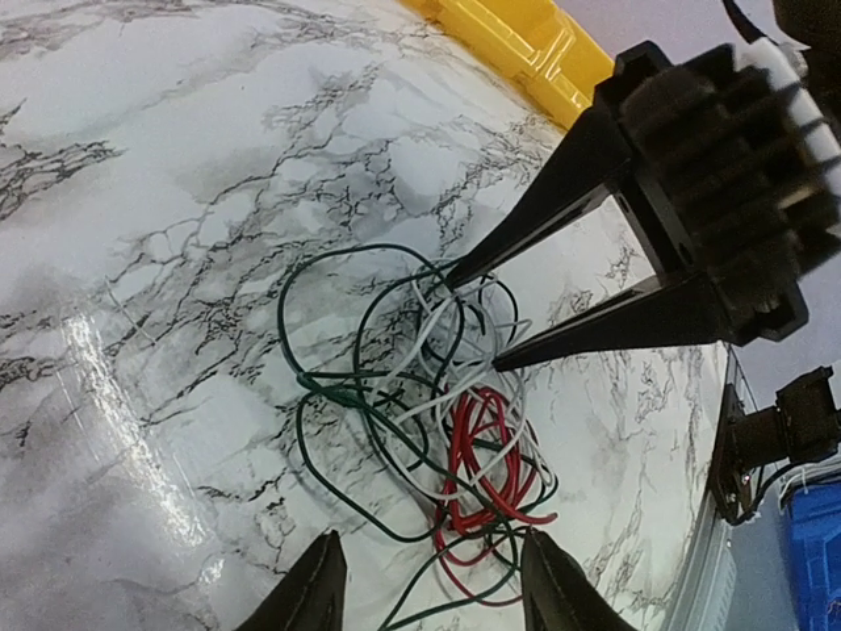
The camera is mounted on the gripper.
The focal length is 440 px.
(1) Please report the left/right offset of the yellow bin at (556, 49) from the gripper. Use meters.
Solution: 0.125 meters right
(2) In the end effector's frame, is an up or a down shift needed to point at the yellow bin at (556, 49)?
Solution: up
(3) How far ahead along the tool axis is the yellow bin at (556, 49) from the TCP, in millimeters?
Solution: approximately 390 millimeters
